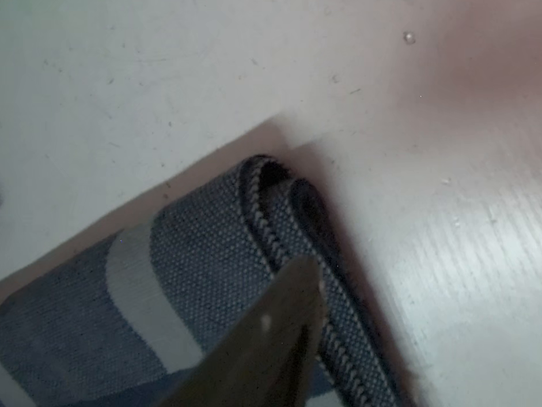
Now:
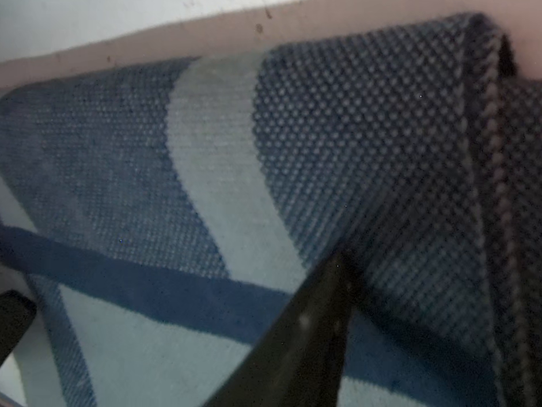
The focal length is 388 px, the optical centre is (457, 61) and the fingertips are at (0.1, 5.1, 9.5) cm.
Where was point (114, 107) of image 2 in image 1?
[75, 280]
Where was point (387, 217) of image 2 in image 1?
[227, 286]
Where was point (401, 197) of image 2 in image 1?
[228, 270]
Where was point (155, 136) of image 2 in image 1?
[100, 288]
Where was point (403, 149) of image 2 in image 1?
[220, 243]
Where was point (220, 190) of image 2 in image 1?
[143, 308]
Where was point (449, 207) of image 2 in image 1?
[251, 265]
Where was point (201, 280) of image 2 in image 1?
[152, 384]
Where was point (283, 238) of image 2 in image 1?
[183, 328]
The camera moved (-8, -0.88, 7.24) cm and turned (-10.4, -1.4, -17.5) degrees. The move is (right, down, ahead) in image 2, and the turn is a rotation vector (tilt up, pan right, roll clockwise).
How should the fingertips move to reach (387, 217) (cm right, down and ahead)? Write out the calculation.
Match in image 1: (227, 286)
Lens distortion: small
Corrected for the turn = (227, 286) rotated by (10.4, 1.4, 17.5) degrees = (212, 129)
Shift in x = 212 − 387 = -175 px
Pixels from centre = 212 − 457 = -245 px
Depth = (focal length × move right − pixels from centre × move ahead) ÷ shift = (388 × (-8) − (-245) × 7.24) ÷ (-175) = (-3104 − (-1773.8)) ÷ (-175) = -1330.2 ÷ (-175) = 7.6 cm
Right of the camera ≈ -1.4 cm
Down from the camera ≈ 2.8 cm
Offset = (right, down, depth) − fingertips = (-1.4, 2.8, 7.6) − (0.1, 5.1, 9.5) = (-1.5, -2.3, -1.9) cm
Between the fingers? no
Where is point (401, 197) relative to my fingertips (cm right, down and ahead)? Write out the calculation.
Match in image 1: (228, 270)
Lens distortion: small
Corrected for the turn = (228, 270) rotated by (10.4, 1.4, 17.5) degrees = (216, 116)
Shift in x = 216 − 401 = -185 px
Pixels from centre = 216 − 457 = -241 px
Depth = (focal length × move right − pixels from centre × move ahead) ÷ shift = (388 × (-8) − (-241) × 7.24) ÷ (-185) = (-3104 − (-1744.84)) ÷ (-185) = -1359.16 ÷ (-185) = 7.3 cm
Right of the camera ≈ -1.1 cm
Down from the camera ≈ 2.4 cm
Offset = (right, down, depth) − fingertips = (-1.1, 2.4, 7.3) − (0.1, 5.1, 9.5) = (-1.2, -2.7, -2.2) cm
Between the fingers? no
